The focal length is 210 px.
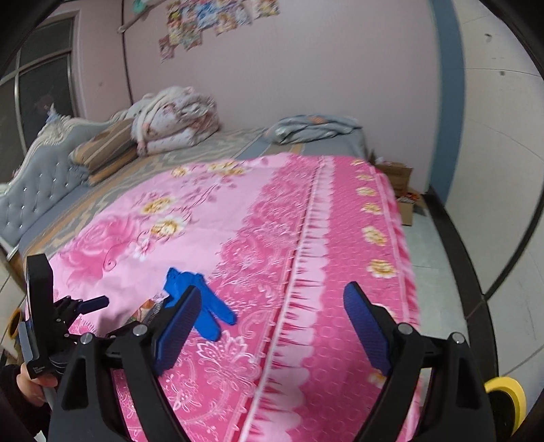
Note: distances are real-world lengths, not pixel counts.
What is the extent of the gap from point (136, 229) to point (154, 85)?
80.52 inches

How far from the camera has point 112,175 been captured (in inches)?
48.80

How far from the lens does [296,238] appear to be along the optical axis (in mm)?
375

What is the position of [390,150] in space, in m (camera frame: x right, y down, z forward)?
(0.905, -0.620, 1.330)

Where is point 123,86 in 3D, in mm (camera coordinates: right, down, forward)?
(-1705, -1662, 1487)

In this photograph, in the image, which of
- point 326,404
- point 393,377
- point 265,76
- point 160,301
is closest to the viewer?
point 393,377

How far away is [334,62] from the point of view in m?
1.07

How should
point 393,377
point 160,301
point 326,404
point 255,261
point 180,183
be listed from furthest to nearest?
point 180,183 > point 255,261 > point 160,301 > point 326,404 > point 393,377

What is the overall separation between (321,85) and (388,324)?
1.62 m

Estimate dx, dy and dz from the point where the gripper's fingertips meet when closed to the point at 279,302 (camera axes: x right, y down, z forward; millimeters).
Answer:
(8, 60, 145)

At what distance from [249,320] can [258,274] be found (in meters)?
0.08

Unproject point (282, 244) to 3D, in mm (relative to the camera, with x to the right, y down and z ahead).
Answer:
(17, 23, 362)

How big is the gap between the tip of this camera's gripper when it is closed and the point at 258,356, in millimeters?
136

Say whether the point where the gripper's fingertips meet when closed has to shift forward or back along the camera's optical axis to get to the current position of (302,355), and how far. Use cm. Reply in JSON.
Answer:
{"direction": "forward", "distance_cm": 7.8}

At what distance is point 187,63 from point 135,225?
177.9 centimetres

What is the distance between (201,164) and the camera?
0.80 metres

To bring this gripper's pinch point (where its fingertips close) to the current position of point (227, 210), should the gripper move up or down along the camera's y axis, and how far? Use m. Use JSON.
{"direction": "up", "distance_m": 0.086}

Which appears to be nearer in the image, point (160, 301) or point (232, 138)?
point (160, 301)

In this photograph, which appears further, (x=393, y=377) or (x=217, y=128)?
(x=217, y=128)

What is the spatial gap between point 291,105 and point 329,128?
51.6 centimetres

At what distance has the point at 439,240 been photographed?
42.90 inches

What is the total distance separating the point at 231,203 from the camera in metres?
0.50

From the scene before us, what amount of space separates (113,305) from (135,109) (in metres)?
2.04

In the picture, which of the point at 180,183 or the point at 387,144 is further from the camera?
the point at 387,144

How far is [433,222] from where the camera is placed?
122.4cm

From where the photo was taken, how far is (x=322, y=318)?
24.7cm

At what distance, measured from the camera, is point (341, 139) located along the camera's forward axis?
1.03 metres
